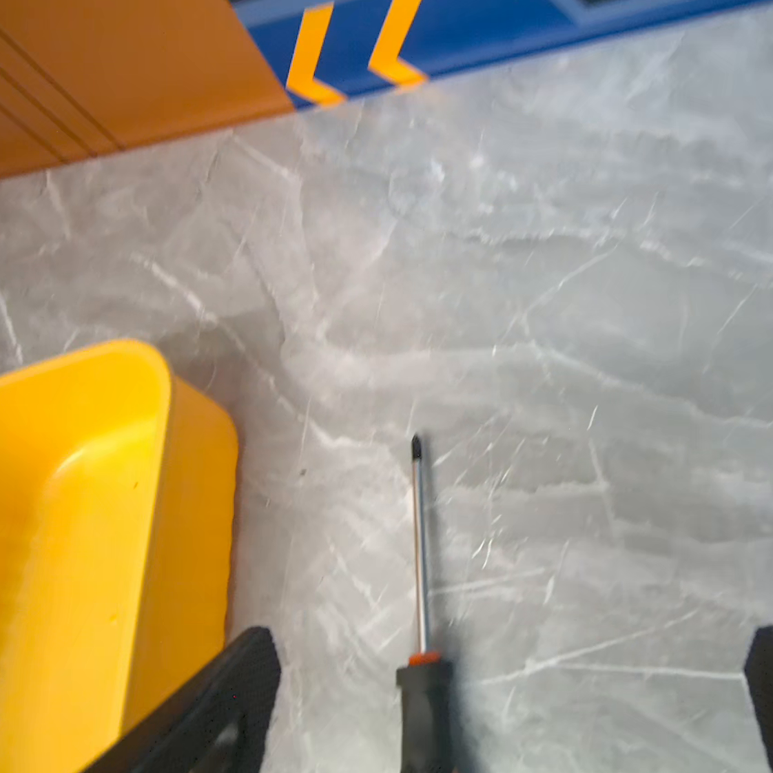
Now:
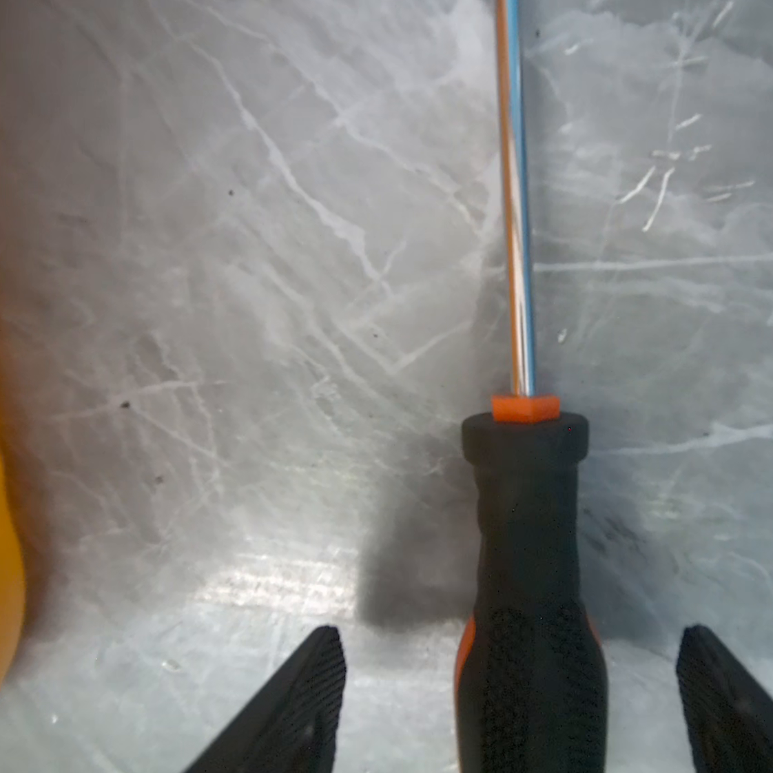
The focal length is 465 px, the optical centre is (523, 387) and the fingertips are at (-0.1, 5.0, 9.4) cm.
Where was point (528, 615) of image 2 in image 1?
[417, 772]
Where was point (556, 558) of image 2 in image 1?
[435, 741]
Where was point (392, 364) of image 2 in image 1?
[378, 646]
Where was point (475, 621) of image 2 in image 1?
out of view
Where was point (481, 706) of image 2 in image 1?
out of view
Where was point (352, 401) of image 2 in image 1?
[360, 668]
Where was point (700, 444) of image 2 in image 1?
[521, 673]
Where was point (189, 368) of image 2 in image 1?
[296, 659]
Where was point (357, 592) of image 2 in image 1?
out of view
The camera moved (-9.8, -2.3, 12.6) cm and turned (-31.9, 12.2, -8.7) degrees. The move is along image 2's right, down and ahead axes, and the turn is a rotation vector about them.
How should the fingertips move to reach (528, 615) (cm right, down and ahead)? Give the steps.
In image 1: (417, 772)
Lens distortion: small
With the camera's turn undone = (417, 772) rotated by (31.9, -12.2, 8.7) degrees = (311, 440)
Disparity in x = 311 - 528 = -217 px
Pixels from centre = 311 - 523 = -212 px
Depth = (focal length · move right - pixels from centre · move ahead) / disparity = (465 · (-9.8) - (-212) · 12.6) / (-217) = (-4557 - (-2671.2)) / (-217) = -1885.8 / (-217) = 8.7 cm
Right of the camera ≈ 0.1 cm
Down from the camera ≈ 4.0 cm
Offset = (right, down, depth) - fingertips = (0.1, 4.0, 8.7) - (-0.1, 5.0, 9.4) = (0.2, -1.0, -0.7) cm
If I closed now, would that point be between the fingertips? maybe
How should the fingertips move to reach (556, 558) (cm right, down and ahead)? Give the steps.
In image 1: (435, 741)
Lens distortion: small
With the camera's turn undone = (435, 741) rotated by (31.9, -12.2, 8.7) degrees = (326, 421)
Disparity in x = 326 - 556 = -230 px
Pixels from centre = 326 - 523 = -197 px
Depth = (focal length · move right - pixels from centre · move ahead) / disparity = (465 · (-9.8) - (-197) · 12.6) / (-230) = (-4557 - (-2482.2)) / (-230) = -2074.8 / (-230) = 9.0 cm
Right of the camera ≈ 0.6 cm
Down from the camera ≈ 3.1 cm
Offset = (right, down, depth) - fingertips = (0.6, 3.1, 9.0) - (-0.1, 5.0, 9.4) = (0.7, -1.9, -0.4) cm
If I closed now, would that point be between the fingertips? no
